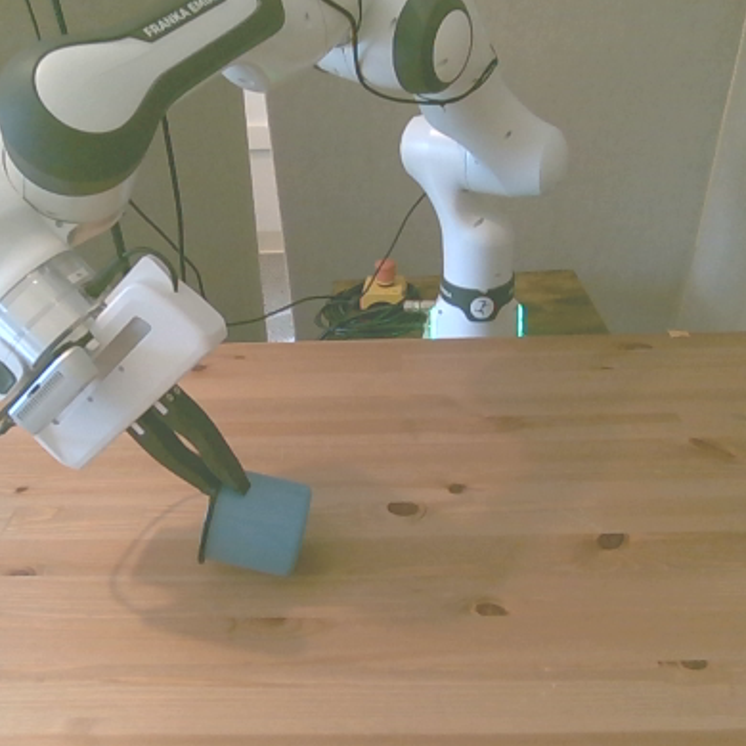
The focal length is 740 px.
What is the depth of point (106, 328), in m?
0.538
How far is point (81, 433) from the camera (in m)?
0.595
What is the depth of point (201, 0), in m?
0.551
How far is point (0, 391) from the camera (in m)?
0.576
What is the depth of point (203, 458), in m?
0.583
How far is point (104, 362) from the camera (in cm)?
55.7
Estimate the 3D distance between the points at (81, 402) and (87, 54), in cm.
25.0
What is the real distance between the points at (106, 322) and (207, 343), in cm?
7.7
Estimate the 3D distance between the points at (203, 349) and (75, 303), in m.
0.100
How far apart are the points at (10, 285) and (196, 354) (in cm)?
13.6
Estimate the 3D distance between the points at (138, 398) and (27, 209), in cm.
16.0
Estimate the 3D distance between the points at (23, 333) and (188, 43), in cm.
24.0
